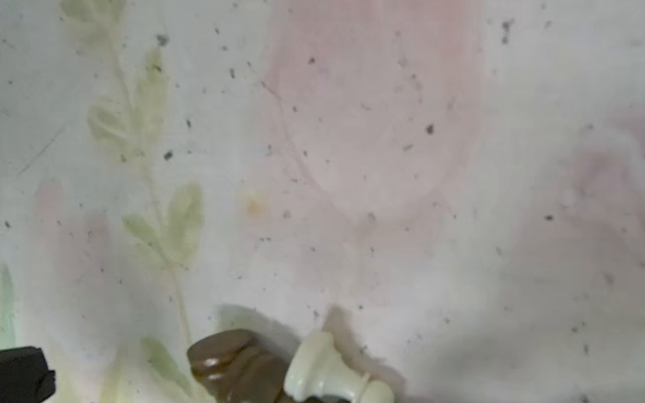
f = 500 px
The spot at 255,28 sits 12.5 centimetres from the camera.
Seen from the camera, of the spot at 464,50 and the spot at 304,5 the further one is the spot at 304,5.
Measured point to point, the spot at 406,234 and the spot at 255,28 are 5.8 centimetres apart.
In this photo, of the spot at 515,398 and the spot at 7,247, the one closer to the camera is the spot at 515,398.
